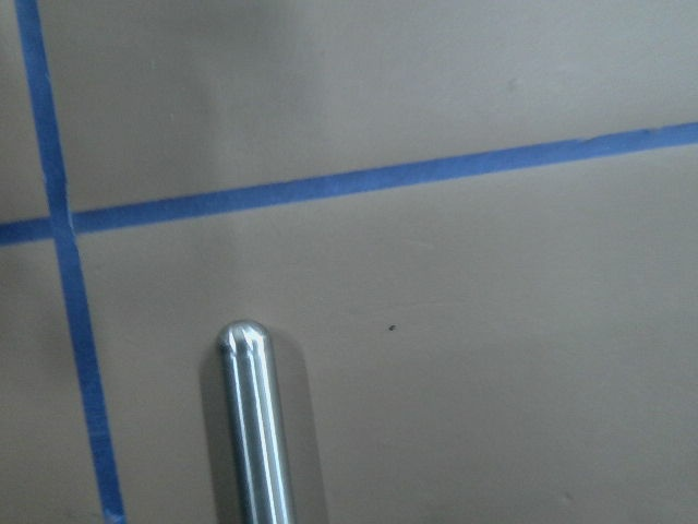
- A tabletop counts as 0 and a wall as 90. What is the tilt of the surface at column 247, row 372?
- approximately 14 degrees
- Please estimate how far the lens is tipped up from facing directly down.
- approximately 2 degrees
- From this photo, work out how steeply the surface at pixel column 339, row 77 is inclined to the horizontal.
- approximately 0 degrees
